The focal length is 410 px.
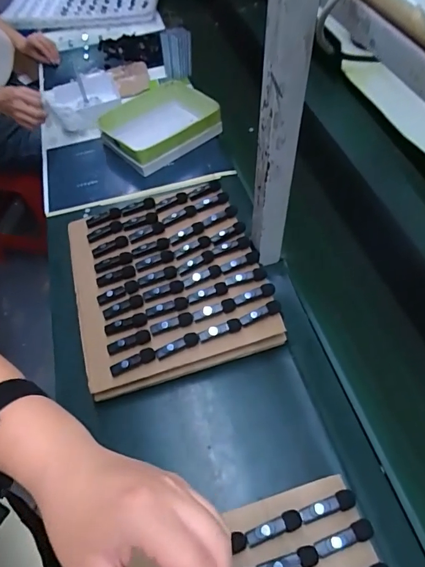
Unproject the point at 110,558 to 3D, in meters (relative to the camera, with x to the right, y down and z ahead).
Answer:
(-0.056, 0.151, 0.227)

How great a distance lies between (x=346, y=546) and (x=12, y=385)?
14.90 inches

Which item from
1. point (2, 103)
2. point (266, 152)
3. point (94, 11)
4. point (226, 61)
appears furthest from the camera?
point (94, 11)

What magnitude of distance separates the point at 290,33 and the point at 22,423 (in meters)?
0.431

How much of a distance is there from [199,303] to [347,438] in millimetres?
282

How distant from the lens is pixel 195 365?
61.0 cm

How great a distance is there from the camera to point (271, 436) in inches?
22.33

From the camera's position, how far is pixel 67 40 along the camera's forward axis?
1.340m

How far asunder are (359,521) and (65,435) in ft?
1.125

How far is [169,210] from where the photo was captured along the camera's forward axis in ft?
2.473

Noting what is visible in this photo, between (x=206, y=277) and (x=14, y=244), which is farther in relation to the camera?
(x=14, y=244)

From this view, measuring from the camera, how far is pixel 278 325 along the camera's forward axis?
611 mm

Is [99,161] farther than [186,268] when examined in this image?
Yes

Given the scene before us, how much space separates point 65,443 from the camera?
27.9 centimetres

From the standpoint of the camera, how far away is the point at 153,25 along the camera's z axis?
52.34 inches

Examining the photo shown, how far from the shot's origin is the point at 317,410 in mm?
576

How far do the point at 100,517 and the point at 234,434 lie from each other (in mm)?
369

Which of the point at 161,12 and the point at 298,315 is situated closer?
the point at 298,315

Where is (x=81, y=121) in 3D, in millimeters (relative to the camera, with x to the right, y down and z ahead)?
(-307, -378, 967)

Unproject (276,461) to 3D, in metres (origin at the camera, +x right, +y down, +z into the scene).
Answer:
(0.084, 0.234, 0.545)

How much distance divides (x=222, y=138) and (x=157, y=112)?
184 mm

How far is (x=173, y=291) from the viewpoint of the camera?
2.154 feet

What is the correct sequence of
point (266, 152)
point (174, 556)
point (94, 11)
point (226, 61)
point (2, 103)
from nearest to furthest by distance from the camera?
point (174, 556)
point (266, 152)
point (2, 103)
point (226, 61)
point (94, 11)
